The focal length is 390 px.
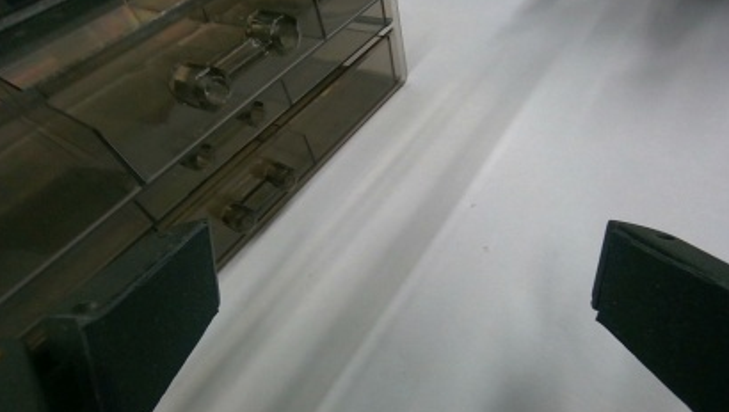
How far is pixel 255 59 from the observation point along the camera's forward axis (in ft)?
0.469

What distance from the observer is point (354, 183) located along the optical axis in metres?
0.187

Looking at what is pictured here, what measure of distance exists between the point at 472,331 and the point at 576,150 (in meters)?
0.101

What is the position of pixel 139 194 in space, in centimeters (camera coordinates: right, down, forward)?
(-7.4, -0.4, 12.8)

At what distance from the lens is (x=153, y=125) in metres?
0.123

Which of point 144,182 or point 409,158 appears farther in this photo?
point 409,158

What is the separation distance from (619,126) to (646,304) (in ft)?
0.450

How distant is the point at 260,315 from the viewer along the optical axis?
0.152 m

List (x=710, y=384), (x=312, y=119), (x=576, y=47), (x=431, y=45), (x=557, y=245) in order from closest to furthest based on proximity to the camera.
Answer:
(x=710, y=384) → (x=557, y=245) → (x=312, y=119) → (x=576, y=47) → (x=431, y=45)

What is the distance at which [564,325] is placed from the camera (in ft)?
0.419

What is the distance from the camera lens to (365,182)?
0.613 feet

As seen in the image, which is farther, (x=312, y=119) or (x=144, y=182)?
(x=312, y=119)

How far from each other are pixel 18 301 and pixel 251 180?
0.082 metres

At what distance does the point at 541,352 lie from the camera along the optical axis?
0.406 feet

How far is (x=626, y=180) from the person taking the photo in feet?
0.522

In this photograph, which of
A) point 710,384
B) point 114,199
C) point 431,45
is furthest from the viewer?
point 431,45

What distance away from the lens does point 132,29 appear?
110mm

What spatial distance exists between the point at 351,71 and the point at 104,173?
115 mm

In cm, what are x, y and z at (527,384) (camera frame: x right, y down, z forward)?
(5.1, 5.6, 11.9)

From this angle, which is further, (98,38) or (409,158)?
(409,158)

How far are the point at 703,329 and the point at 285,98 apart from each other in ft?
0.485

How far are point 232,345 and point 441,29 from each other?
0.774 feet

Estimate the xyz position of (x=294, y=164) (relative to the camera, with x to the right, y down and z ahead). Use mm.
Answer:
(-33, -19, 180)
